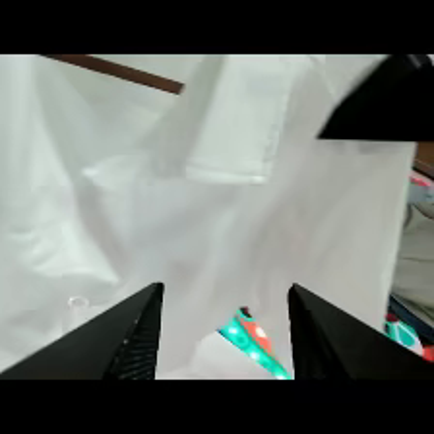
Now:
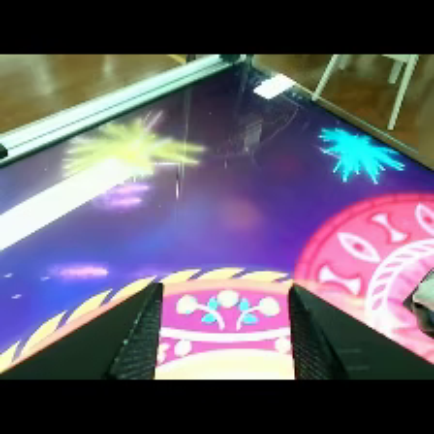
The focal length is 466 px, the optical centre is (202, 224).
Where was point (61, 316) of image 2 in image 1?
out of view
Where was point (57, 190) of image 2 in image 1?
out of view
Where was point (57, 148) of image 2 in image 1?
out of view
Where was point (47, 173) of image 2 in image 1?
out of view
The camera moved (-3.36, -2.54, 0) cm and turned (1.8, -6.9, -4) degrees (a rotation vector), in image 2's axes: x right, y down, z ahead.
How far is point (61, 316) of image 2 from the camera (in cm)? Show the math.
In image 1: out of view, so can't triangulate
Depth by eye ~ 66.1 cm
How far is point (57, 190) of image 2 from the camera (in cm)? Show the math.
In image 1: out of view, so can't triangulate
Depth by eye ~ 84.6 cm
